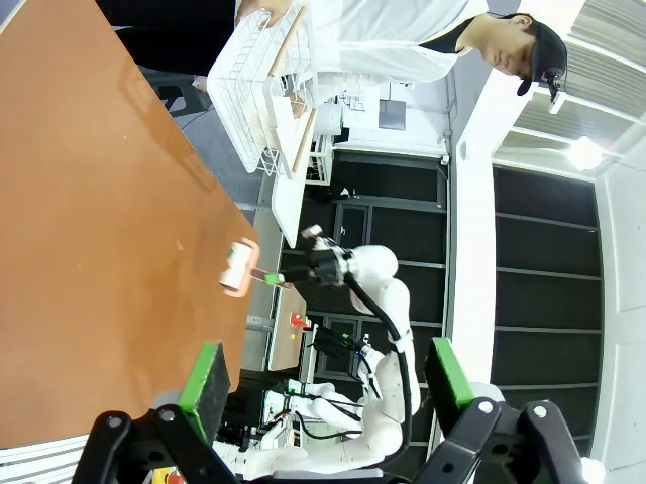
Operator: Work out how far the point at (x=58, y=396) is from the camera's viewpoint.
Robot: About 380 mm.
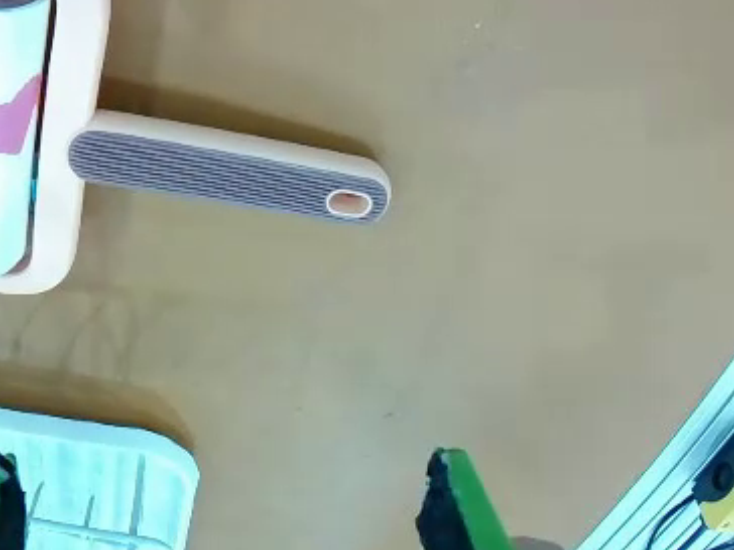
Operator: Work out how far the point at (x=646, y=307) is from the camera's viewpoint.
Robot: About 332 mm.
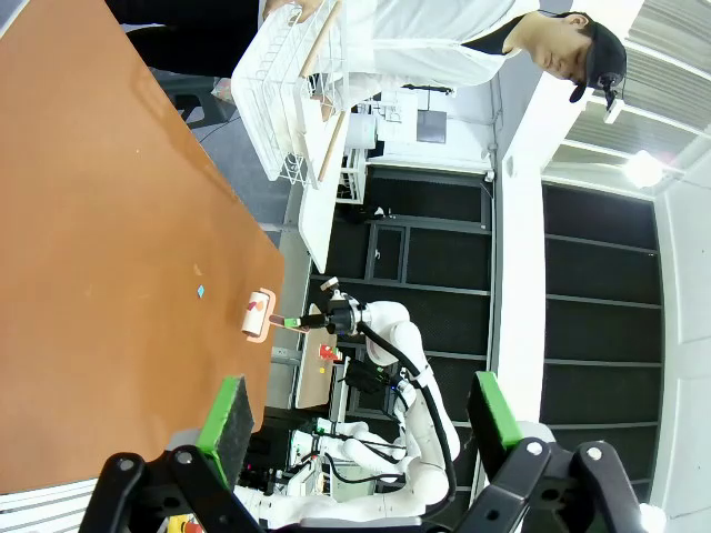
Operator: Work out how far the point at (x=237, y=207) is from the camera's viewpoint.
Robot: About 931 mm.
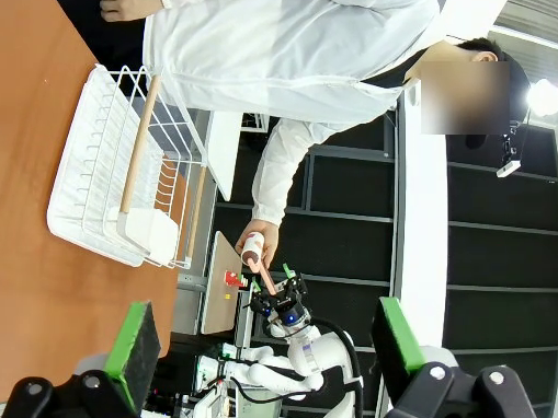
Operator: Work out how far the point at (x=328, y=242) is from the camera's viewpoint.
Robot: About 3156 mm.
